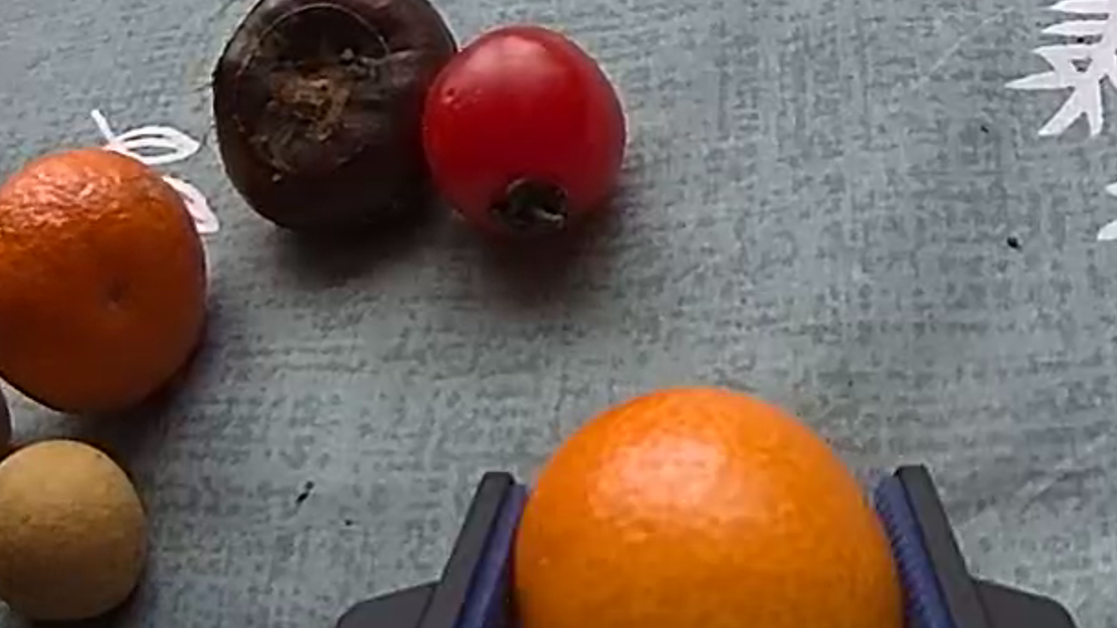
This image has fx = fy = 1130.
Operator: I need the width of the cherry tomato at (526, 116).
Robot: 28 mm
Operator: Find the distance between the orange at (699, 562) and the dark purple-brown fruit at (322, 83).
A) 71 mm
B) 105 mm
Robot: B)
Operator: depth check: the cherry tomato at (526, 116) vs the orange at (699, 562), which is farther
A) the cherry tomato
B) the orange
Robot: A)
